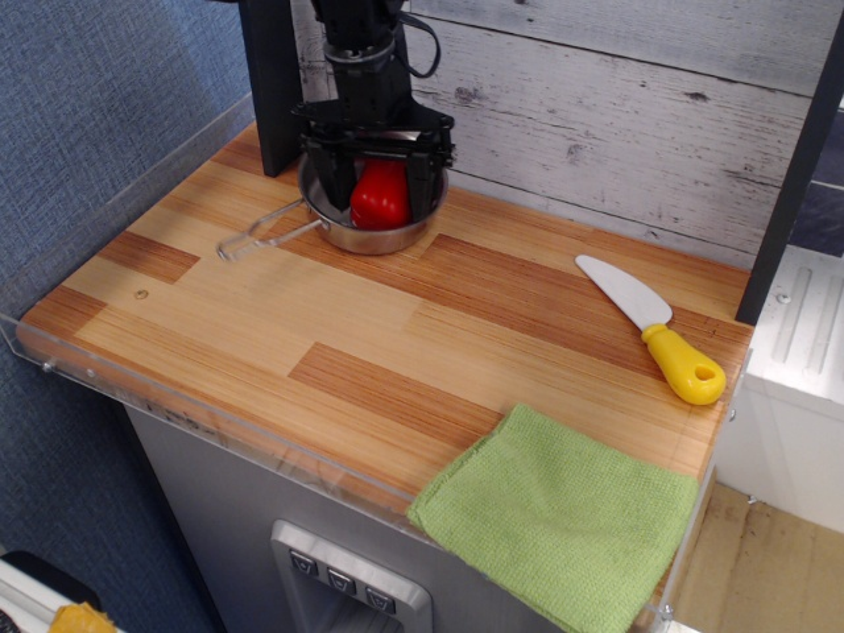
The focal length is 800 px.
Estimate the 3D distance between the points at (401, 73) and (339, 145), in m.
0.06
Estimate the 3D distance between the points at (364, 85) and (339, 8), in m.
0.04
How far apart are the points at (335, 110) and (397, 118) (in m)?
0.04
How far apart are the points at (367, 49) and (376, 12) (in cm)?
2.0
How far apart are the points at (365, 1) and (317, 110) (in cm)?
8.9
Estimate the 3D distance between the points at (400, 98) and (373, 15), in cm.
6.4
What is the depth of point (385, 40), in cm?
45.1
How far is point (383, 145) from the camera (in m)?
0.49
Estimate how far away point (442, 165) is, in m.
0.48
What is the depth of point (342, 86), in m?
0.46
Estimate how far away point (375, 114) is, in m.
0.47
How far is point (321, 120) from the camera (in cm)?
48.7
